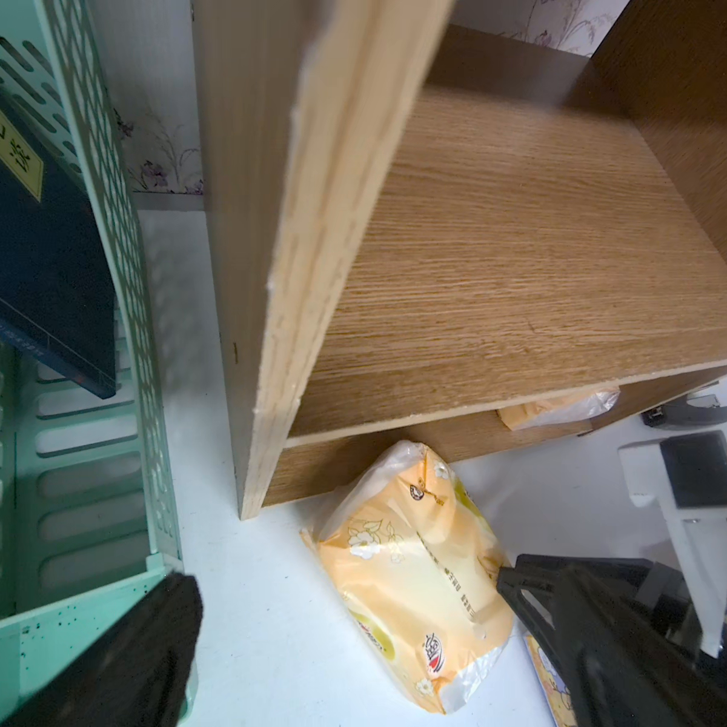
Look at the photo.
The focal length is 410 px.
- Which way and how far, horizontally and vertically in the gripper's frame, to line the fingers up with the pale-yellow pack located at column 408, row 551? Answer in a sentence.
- To line the gripper up with the pale-yellow pack located at column 408, row 551 in its own frame, it should move 17mm to the right and 114mm down.
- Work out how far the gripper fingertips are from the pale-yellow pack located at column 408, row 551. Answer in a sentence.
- From the end effector fingertips to the pale-yellow pack located at column 408, row 551 it is 155mm.
